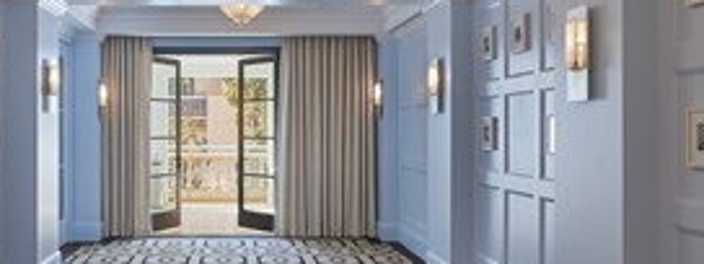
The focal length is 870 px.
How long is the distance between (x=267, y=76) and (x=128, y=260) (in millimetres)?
3310

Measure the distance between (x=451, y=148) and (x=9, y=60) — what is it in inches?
135

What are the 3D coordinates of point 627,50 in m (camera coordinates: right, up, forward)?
(1.16, 0.34, 3.91)

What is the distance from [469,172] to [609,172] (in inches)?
112

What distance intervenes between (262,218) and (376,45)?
256 cm

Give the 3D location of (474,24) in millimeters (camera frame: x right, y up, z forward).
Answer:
(912, 807, 6816)

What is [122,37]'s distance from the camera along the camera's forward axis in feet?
33.0

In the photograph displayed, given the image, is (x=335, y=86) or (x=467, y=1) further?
(x=335, y=86)

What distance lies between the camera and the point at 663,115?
3867 millimetres

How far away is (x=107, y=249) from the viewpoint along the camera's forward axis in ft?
29.6

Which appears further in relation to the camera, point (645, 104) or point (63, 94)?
point (63, 94)

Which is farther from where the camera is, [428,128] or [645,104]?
[428,128]

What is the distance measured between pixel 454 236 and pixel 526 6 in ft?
6.54

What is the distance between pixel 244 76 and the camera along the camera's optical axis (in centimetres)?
1088

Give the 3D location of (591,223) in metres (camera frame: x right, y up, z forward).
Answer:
(1.10, -0.43, 4.21)

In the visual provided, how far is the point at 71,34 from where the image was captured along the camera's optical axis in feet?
31.4

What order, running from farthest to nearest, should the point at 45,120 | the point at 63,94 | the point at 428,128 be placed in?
the point at 63,94
the point at 428,128
the point at 45,120

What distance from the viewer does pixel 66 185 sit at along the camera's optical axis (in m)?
9.58

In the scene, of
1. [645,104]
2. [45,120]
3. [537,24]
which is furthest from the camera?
[45,120]

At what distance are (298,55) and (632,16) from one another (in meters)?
6.63

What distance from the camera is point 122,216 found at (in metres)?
10.1

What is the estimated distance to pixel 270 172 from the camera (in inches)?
427

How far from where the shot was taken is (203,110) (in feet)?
44.5
